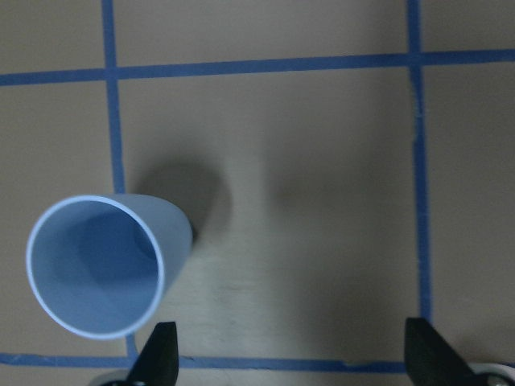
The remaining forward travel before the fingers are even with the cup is 8.0 centimetres.
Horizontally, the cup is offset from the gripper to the left.
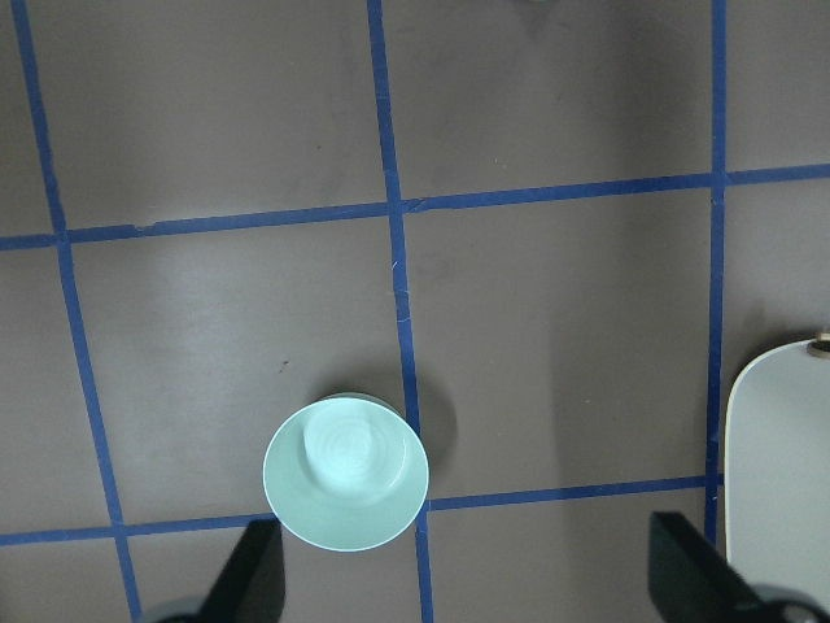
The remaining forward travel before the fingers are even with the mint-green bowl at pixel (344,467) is 31.0 centimetres.
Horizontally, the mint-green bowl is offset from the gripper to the left.
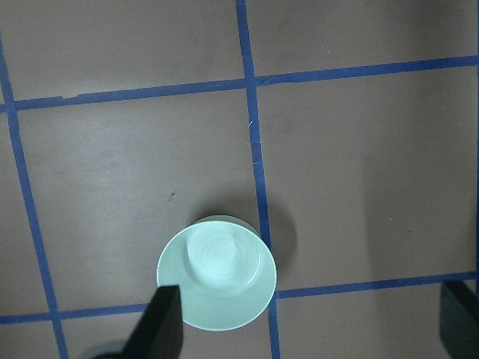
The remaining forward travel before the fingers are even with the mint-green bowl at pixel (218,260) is 29.9 centimetres.
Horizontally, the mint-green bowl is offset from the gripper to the left.
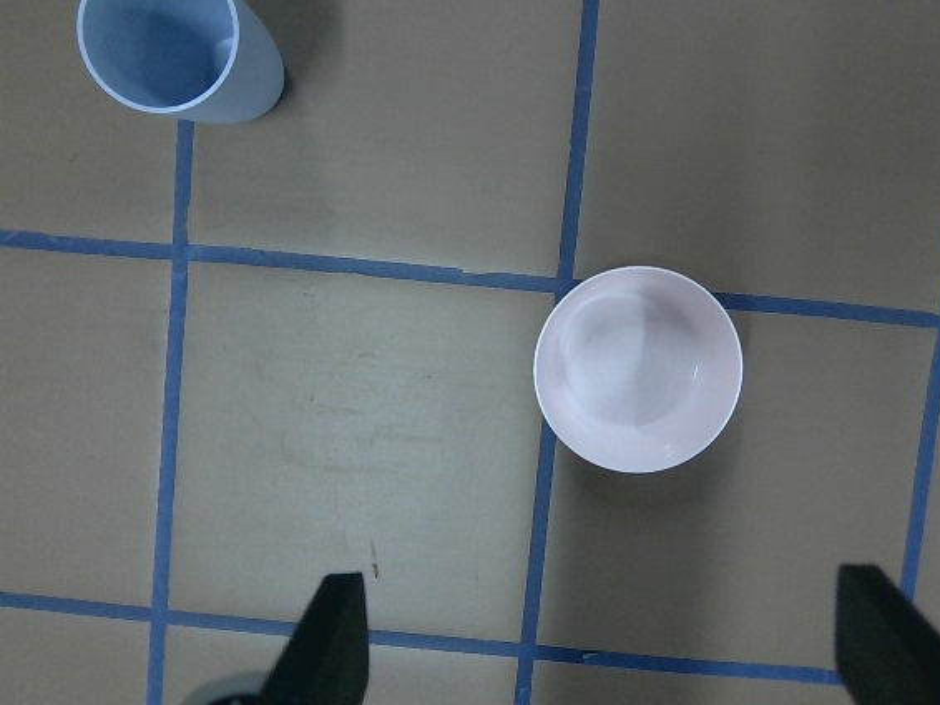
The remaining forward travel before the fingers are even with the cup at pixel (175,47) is 30.9 centimetres.
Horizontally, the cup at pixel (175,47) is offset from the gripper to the left.
